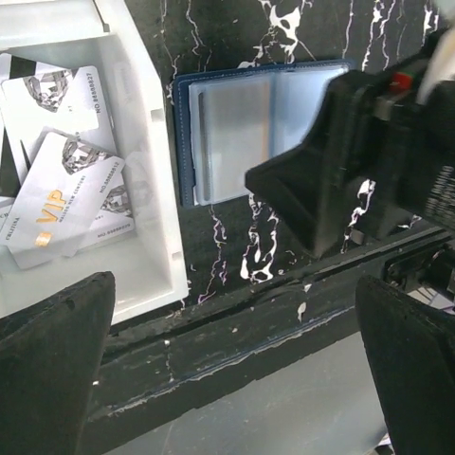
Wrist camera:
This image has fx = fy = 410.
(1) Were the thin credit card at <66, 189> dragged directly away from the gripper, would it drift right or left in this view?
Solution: left
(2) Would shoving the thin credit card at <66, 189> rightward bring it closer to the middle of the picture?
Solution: yes
